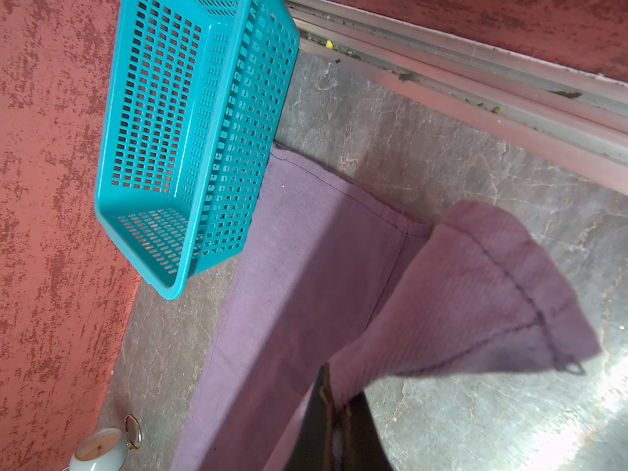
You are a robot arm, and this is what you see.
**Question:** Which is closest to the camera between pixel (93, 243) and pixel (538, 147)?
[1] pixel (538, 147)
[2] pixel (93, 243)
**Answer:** [1] pixel (538, 147)

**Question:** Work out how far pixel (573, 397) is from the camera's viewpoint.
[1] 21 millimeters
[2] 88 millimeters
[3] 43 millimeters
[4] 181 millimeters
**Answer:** [4] 181 millimeters

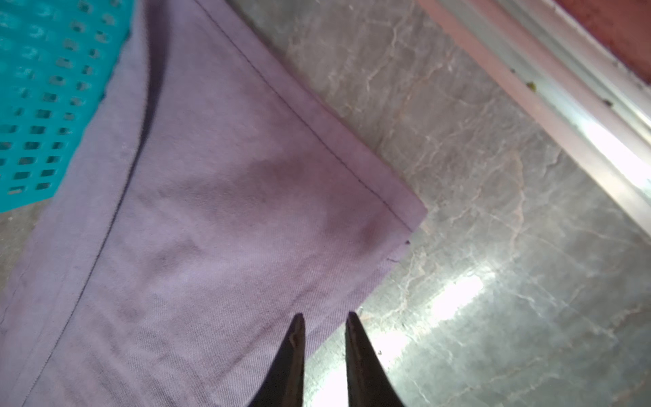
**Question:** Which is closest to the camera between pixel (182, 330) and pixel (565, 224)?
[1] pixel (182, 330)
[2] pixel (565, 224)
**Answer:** [2] pixel (565, 224)

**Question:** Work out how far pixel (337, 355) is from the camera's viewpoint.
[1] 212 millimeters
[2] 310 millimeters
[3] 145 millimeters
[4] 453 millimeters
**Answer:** [3] 145 millimeters

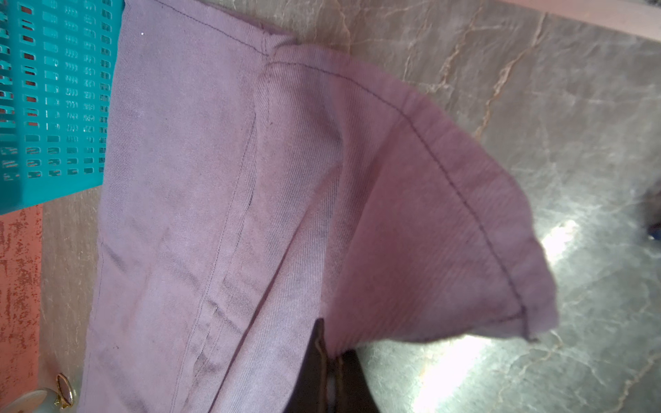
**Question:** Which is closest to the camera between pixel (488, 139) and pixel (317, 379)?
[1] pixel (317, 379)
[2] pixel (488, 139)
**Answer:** [1] pixel (317, 379)

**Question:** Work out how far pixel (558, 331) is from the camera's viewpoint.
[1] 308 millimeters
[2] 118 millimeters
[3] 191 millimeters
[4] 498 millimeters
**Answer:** [2] 118 millimeters

